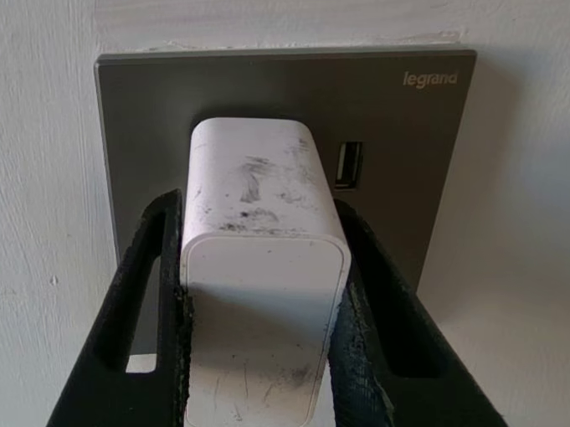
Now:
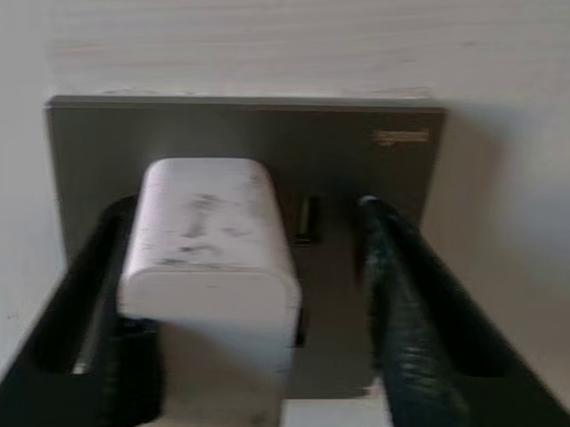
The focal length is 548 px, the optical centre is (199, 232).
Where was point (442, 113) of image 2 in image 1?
[471, 55]
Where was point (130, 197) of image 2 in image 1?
[176, 151]
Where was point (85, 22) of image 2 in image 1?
out of view
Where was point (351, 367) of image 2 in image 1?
hidden
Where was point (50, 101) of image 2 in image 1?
[96, 60]
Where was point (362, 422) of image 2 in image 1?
hidden
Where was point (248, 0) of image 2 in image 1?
out of view
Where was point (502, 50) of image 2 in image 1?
out of view
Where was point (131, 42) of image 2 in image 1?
out of view
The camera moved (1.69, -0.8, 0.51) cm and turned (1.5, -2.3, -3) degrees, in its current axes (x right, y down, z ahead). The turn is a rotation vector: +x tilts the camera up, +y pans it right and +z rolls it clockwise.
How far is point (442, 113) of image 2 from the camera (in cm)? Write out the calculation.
In image 1: (471, 55)
Lens distortion: small
With the camera's turn undone = (471, 55) rotated by (-1.5, 2.3, 3) degrees = (505, 82)
Parallax in x = 505 - 442 = 63 px
Pixels from centre = 505 - 199 = 306 px
Depth = (focal length * move right - pixels from centre * move ahead) / parallax = (548 * 1.69 - 306 * 0.51) / 63 = (926.12 - 156.06) / 63 = 770.06 / 63 = 12.2 cm
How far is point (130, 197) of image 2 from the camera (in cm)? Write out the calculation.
In image 1: (176, 151)
Lens distortion: small
With the camera's turn undone = (176, 151) rotated by (-1.5, 2.3, 3) degrees = (202, 165)
Parallax in x = 202 - 130 = 72 px
Pixels from centre = 202 - 199 = 3 px
Depth = (focal length * move right - pixels from centre * move ahead) / parallax = (548 * 1.69 - 3 * 0.51) / 72 = (926.12 - 1.53) / 72 = 924.59 / 72 = 12.8 cm
